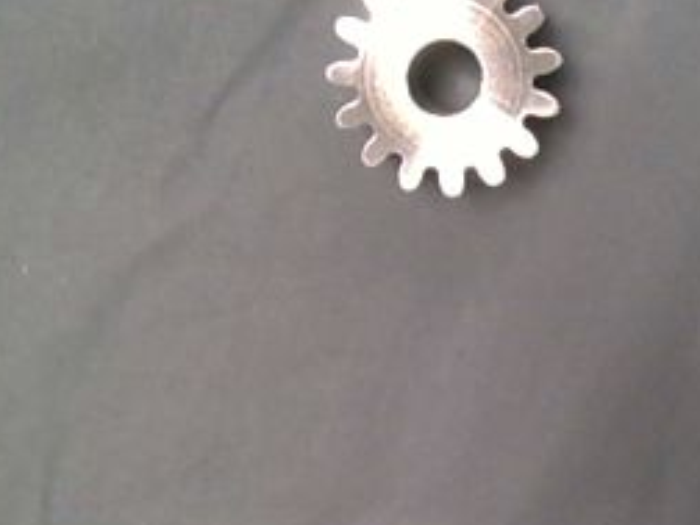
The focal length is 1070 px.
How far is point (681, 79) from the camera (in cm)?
24.9
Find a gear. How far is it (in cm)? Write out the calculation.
Pixel: (420, 15)
Opposite edges: (329, 67), (534, 79)
Span in the image = sqrt((534 - 329)^2 + (79 - 67)^2) = 205 px
Actual span ≈ 4.7 cm
Distance = focal length * actual span / span in the image = 1070 * 4.7 / 205 = 24.5 cm
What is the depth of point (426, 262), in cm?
26.6
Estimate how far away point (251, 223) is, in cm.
26.5
